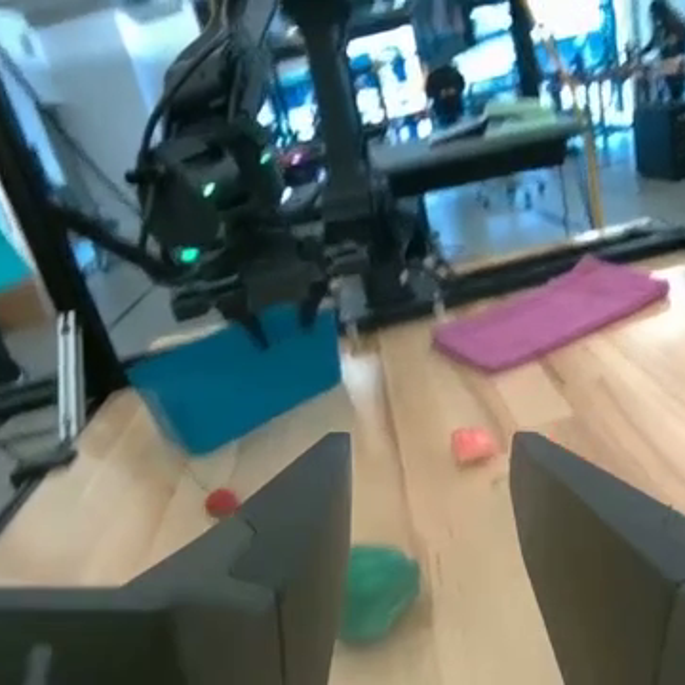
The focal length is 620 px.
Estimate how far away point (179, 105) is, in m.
0.48
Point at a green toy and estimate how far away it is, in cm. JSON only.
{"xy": [383, 573], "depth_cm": 30.6}
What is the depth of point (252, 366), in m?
0.55
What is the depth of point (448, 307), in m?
0.75
